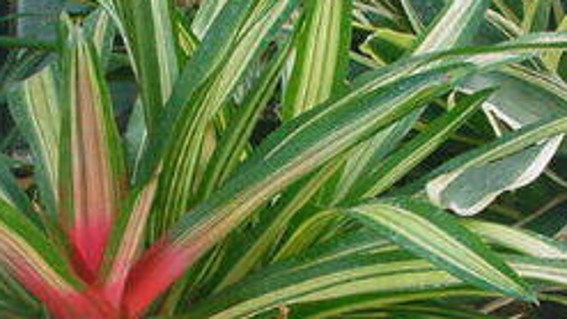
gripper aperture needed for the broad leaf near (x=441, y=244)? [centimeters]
2.8 centimeters
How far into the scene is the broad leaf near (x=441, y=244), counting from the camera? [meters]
1.085 meters
